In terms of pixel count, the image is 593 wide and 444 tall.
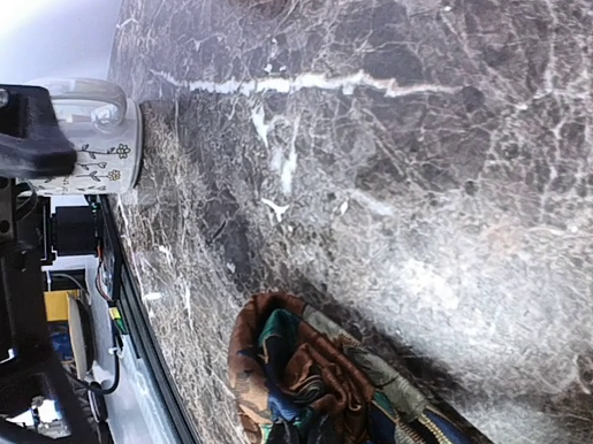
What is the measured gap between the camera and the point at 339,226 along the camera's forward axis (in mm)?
119

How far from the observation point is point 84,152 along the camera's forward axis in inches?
10.76

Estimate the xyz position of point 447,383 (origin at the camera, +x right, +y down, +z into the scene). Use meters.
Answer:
(0.037, 0.040, 0.087)

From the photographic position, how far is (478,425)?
0.079 m

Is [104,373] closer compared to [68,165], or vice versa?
[68,165]

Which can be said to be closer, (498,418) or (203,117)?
(498,418)

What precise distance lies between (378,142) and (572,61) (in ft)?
0.184

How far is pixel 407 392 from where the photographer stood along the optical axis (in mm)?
93

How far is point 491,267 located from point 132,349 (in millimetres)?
375

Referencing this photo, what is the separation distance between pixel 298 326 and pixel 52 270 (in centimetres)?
70.8

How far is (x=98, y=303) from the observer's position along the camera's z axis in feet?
1.818

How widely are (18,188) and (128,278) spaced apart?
0.230 metres

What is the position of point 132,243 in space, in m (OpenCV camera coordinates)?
(-0.152, 0.019, 0.345)

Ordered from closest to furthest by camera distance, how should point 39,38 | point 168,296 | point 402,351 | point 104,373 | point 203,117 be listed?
point 402,351
point 203,117
point 168,296
point 39,38
point 104,373

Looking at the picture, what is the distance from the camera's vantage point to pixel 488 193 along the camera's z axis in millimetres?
79

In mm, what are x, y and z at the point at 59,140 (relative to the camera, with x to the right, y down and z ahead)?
(-65, -23, 94)

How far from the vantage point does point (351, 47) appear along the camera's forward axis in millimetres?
112

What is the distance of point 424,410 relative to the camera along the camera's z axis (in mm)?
88

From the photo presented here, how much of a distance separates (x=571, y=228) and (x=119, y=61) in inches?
19.43

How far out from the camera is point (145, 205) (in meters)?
0.302

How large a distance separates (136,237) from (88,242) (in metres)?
0.143

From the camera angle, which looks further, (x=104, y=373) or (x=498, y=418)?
(x=104, y=373)

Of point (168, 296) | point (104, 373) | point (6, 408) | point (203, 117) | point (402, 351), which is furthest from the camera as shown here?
point (104, 373)
